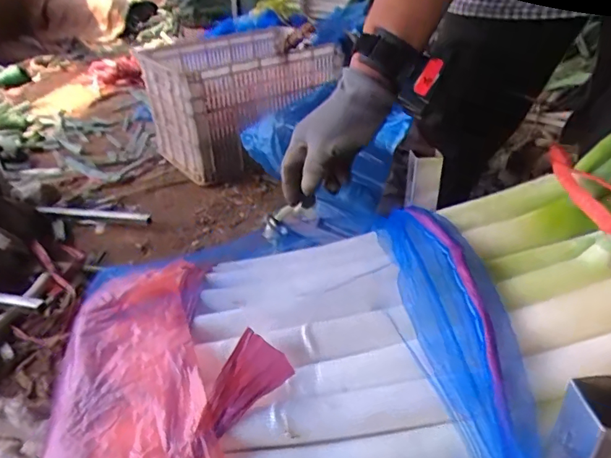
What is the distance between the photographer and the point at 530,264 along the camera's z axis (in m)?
0.313

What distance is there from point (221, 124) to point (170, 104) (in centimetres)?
15.0

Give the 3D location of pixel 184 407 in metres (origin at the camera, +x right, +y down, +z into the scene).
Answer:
(-0.069, 0.102, 0.273)

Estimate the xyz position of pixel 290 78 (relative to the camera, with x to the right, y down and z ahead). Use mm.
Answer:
(-39, -389, 1235)

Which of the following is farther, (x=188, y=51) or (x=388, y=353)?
(x=188, y=51)

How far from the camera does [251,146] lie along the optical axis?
994mm

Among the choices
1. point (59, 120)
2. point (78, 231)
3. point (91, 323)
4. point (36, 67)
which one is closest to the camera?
point (91, 323)

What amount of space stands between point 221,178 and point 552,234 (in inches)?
38.88

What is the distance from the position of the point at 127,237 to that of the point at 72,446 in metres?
0.821

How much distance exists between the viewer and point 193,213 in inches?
43.66

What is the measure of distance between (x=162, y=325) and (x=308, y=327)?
0.329 feet

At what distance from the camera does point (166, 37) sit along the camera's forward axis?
2.478 meters

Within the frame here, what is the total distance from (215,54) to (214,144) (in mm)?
339

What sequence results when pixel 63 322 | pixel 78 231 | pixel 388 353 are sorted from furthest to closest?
pixel 78 231
pixel 63 322
pixel 388 353

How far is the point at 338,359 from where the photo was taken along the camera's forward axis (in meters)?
0.292

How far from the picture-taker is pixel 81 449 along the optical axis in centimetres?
26.8

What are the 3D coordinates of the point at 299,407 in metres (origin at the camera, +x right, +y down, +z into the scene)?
(-0.003, 0.103, 0.275)

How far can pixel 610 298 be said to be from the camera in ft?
0.854

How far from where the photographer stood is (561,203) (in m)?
0.334

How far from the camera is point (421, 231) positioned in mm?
345

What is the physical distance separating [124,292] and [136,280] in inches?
0.58

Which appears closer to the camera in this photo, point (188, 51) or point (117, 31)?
point (188, 51)

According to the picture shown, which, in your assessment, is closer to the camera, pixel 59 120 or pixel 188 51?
pixel 188 51
